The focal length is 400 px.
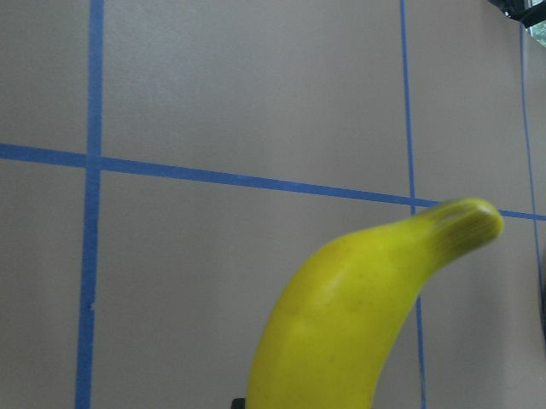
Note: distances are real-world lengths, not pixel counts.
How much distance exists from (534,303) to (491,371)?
7.84 inches

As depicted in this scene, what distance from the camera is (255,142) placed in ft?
1.24

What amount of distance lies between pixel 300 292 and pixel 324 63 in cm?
37.4

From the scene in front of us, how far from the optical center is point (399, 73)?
20.91 inches

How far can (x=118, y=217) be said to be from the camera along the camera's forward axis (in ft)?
0.96

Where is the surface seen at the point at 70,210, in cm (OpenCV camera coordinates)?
(-14.1, 0.3, 27.5)

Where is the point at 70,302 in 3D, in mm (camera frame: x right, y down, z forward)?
(-138, 66, 270)

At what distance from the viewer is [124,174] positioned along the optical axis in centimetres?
30.0

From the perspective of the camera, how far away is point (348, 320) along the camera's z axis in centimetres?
11.6

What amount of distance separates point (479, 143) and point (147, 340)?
1.940 feet

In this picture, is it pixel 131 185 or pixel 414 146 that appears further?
pixel 414 146

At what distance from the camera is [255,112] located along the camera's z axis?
14.98 inches

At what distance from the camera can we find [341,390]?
11.3 cm

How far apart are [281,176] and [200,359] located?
0.595 feet

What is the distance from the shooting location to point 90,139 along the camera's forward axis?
0.29 meters

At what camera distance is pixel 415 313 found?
501mm

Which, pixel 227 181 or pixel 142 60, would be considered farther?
pixel 227 181

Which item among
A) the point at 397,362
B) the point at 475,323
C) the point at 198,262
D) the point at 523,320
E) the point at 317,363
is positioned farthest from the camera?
the point at 523,320

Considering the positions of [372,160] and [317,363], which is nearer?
[317,363]

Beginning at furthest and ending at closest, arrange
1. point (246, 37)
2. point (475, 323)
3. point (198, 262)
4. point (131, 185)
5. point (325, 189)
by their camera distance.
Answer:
point (475, 323), point (325, 189), point (246, 37), point (198, 262), point (131, 185)

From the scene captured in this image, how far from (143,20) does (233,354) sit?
288 millimetres

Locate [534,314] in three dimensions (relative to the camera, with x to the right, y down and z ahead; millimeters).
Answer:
(471, 196, 711)

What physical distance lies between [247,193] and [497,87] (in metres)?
0.59
